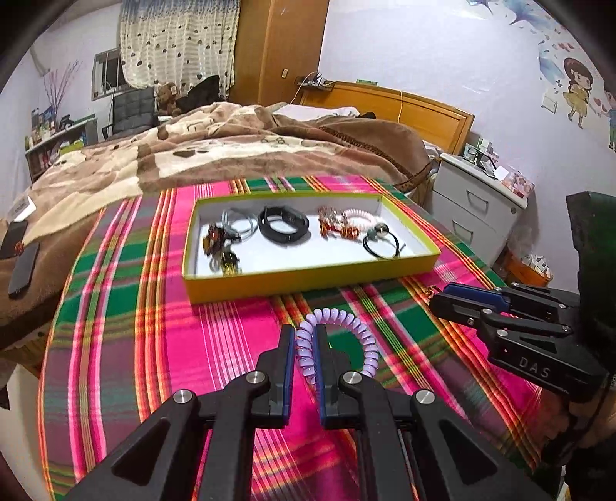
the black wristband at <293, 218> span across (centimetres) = 6.1
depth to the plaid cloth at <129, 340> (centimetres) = 15.4
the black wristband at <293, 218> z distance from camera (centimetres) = 29.6
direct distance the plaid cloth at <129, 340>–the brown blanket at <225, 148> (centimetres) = 75.7
